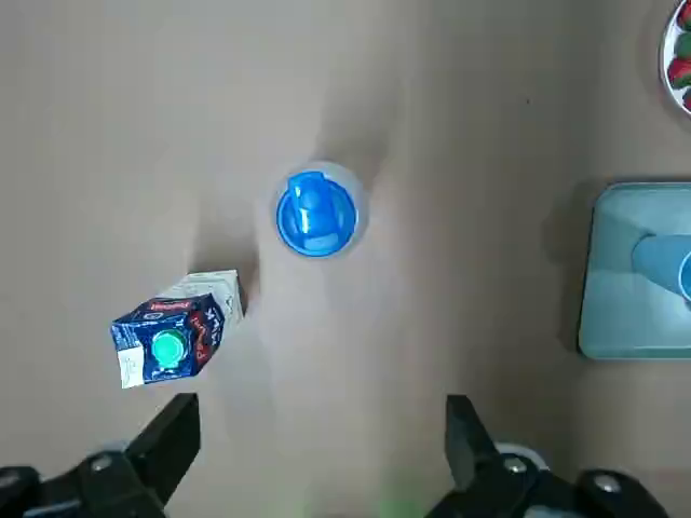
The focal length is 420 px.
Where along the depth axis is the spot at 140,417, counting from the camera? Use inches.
25.2 in

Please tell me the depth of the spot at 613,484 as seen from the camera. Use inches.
3.4 in

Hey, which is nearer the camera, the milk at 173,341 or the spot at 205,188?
the milk at 173,341

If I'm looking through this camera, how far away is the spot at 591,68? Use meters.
0.529 m

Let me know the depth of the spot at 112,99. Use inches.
21.1 in

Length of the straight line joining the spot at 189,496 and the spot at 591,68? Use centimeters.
85.6 cm

